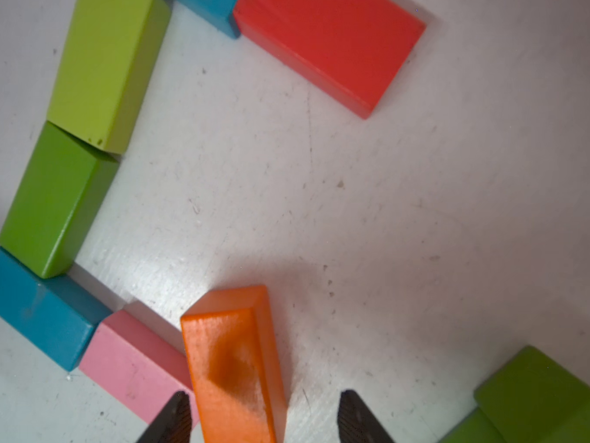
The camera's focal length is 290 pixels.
Prompt: In which direction and by how much should the end effector translate sideways to align with the green block located at (121, 11)? Roughly is fine.
Response: Left by 0.06 metres.

Prompt: Which way and how far, horizontally and vertically, to line the fingers up with the top orange block located at (329, 26)? Roughly is fine.
Response: Right by 0.02 metres and up by 0.10 metres.

Prompt: How far does the arm still need to advance before the fingertips are even with the top orange block located at (329, 26)? Roughly is fine.
Response: 0.06 metres.

Prompt: If the end effector travels 0.1 metres straight along where it's pointed, does it stop short of the green block located at (121, 11)? (yes/no)
Response: No.

